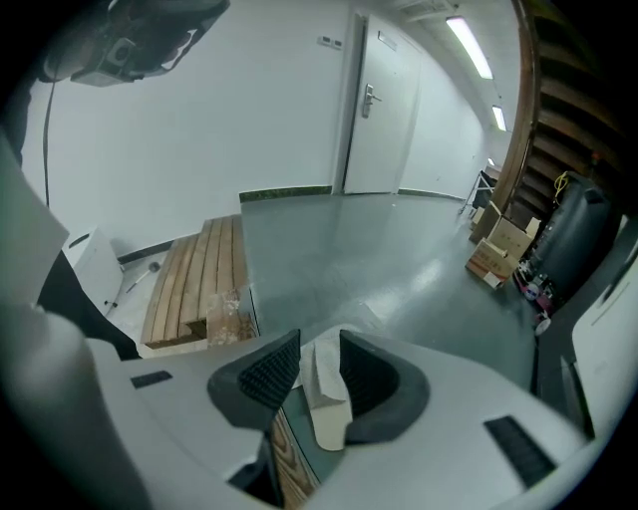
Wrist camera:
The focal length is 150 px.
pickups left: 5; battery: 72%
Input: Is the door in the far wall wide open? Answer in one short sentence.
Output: No, the door looks closed.
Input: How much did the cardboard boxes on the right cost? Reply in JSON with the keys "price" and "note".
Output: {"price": null, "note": "The price can't be told from the photo."}
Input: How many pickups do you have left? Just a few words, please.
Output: 5 pickups left.
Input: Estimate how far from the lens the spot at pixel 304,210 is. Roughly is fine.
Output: The depth is 117 cm.
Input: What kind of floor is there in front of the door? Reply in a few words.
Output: A smooth, shiny grey-green floor.
